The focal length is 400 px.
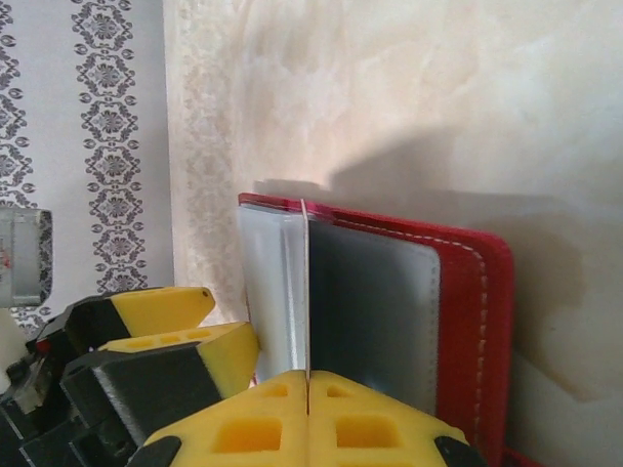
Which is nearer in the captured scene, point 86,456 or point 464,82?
point 464,82

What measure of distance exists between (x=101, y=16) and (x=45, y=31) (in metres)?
0.070

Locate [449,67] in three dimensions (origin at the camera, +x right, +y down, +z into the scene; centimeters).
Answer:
(2.9, -3.5, 8.4)

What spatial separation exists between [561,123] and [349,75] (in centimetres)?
6.9

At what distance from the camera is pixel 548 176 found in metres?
0.066

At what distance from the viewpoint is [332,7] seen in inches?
4.92

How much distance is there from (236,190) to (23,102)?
17.13 inches

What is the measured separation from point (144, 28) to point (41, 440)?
544 mm

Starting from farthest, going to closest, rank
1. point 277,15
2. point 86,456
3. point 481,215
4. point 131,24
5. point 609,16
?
point 131,24, point 277,15, point 86,456, point 481,215, point 609,16

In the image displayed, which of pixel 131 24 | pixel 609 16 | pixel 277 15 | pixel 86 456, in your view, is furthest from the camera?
pixel 131 24

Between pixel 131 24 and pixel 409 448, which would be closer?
pixel 409 448

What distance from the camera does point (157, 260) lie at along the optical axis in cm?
62.2

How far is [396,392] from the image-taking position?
3.53 inches

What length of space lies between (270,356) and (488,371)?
113 mm

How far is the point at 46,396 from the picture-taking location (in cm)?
16.1

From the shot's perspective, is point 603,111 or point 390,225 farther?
point 390,225

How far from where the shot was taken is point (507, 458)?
7.5 cm

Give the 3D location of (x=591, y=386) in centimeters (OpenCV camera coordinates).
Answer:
(4.4, 2.4, 6.2)

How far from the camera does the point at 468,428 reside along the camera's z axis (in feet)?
0.237

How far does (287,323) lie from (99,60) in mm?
538

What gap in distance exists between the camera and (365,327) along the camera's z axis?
0.327 feet

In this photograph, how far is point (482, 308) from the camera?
68 mm

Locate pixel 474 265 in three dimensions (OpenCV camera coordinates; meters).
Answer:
(0.027, 0.005, 0.068)
